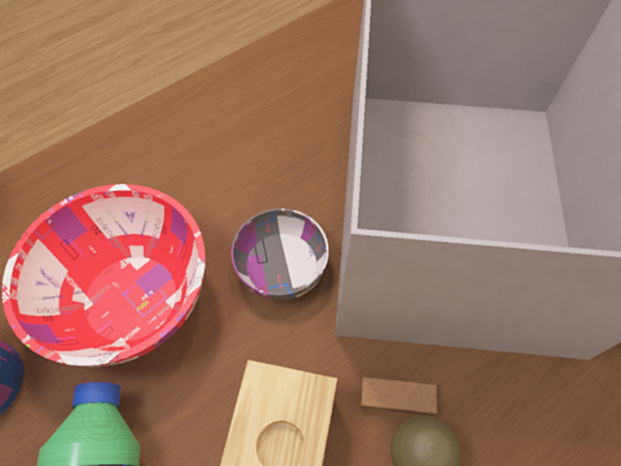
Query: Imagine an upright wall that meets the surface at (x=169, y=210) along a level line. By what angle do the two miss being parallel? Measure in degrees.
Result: 13
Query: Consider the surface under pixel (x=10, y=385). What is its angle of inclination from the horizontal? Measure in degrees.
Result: 90
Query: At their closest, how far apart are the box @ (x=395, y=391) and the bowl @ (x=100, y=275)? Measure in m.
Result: 0.14
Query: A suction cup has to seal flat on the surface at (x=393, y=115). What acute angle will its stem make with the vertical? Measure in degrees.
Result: 0
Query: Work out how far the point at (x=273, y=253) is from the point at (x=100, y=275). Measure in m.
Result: 0.15
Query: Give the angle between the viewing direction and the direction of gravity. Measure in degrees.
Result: 29
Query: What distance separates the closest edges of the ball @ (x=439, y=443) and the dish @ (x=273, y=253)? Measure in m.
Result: 0.12
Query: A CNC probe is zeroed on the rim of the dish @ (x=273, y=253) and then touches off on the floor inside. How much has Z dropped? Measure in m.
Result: 0.03
